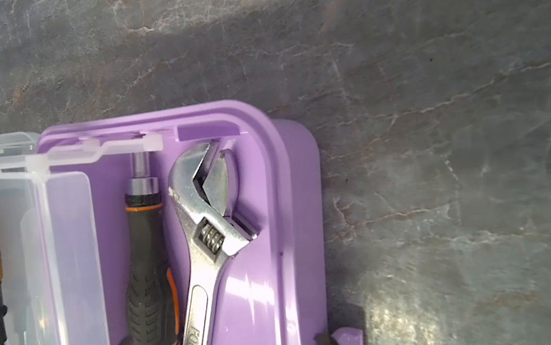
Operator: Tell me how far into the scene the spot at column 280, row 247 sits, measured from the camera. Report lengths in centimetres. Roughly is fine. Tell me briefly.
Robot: I'd estimate 14 cm.
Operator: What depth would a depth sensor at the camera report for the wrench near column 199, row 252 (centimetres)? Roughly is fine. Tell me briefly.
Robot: Estimated at 19 cm.
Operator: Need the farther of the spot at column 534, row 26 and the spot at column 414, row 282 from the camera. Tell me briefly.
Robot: The spot at column 414, row 282, it's more distant.
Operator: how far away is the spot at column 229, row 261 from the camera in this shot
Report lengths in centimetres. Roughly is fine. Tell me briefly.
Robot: Roughly 20 cm.
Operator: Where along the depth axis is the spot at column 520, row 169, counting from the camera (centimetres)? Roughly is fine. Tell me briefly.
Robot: The spot at column 520, row 169 sits about 15 cm away.
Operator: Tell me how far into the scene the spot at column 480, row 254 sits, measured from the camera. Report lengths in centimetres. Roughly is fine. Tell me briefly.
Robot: It's roughly 16 cm from the lens.
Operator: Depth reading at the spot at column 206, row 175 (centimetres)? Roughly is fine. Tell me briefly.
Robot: 19 cm, roughly.
